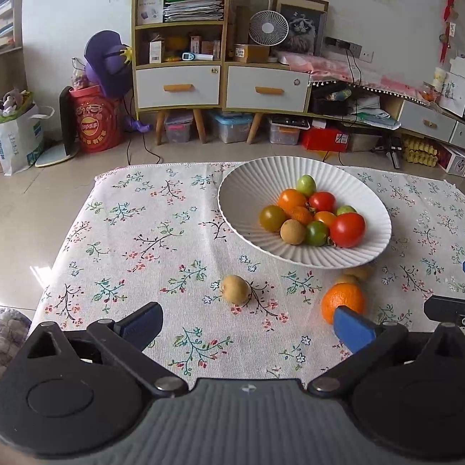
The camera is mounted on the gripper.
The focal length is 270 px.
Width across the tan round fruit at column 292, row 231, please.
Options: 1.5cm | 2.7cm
2.7cm
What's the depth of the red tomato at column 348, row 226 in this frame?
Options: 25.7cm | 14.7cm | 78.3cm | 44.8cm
25.7cm
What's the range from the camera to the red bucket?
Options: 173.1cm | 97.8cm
97.8cm
